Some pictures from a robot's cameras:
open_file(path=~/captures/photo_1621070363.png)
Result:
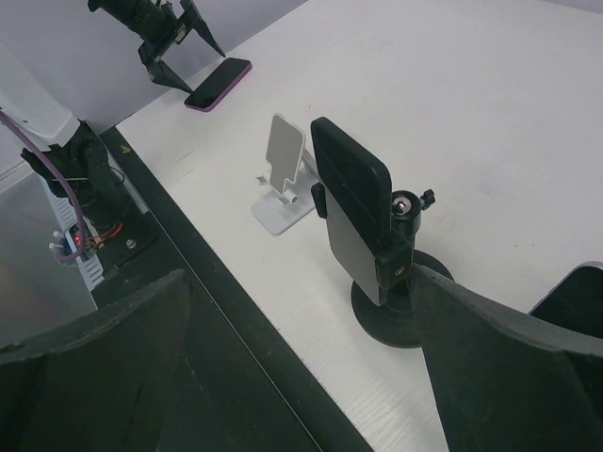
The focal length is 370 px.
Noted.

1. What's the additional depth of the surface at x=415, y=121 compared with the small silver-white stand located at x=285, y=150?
10.9 cm
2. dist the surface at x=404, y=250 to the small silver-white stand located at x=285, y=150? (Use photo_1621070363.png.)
25.1 cm
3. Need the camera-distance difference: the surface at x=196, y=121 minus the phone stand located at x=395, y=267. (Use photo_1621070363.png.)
43.9 cm
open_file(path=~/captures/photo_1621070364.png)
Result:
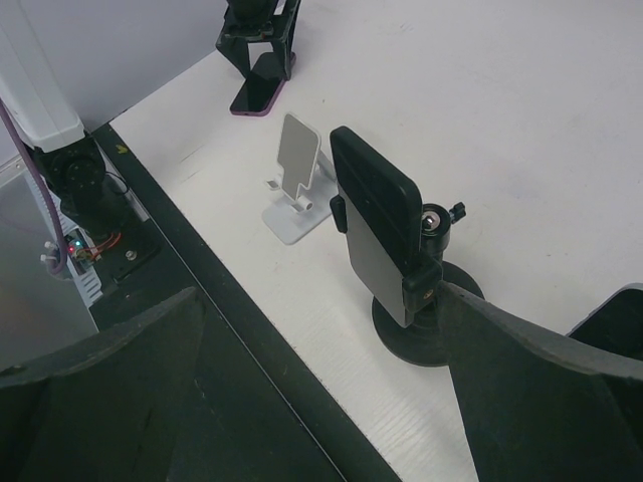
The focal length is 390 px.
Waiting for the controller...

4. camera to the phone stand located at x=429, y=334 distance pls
37.4 cm
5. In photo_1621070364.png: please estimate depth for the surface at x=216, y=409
39.2 cm
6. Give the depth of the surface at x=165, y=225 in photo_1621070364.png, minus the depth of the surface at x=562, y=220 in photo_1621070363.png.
13.4 cm
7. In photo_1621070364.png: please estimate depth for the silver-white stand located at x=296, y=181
44.3 cm
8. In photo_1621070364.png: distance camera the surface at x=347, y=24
69.4 cm
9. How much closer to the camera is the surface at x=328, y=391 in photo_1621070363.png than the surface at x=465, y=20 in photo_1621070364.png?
25.9 cm
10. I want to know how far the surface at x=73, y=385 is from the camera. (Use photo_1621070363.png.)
7.4 cm
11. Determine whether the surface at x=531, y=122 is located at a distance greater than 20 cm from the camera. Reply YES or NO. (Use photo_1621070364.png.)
YES
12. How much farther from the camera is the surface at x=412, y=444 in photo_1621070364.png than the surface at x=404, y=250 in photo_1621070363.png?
11.9 cm
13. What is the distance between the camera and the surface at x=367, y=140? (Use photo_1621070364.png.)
54.0 cm
